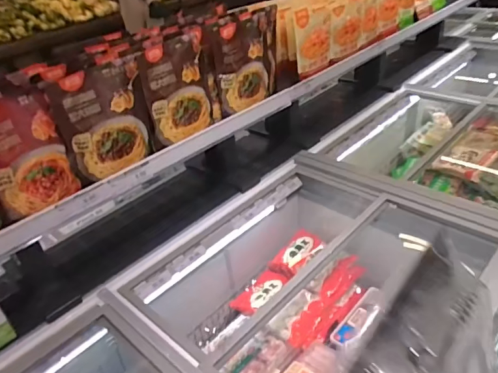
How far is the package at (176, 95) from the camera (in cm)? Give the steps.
Edges: (160, 35), (179, 141)
Real size ≈ 24.1 cm
Size in pixels = √((179 - 160)² + (141 - 35)²) = 108 px
Focal length ≈ 420 px
Distance = focal length · real size / size in pixels = 420 · 24.1 / 108 = 93.7 cm
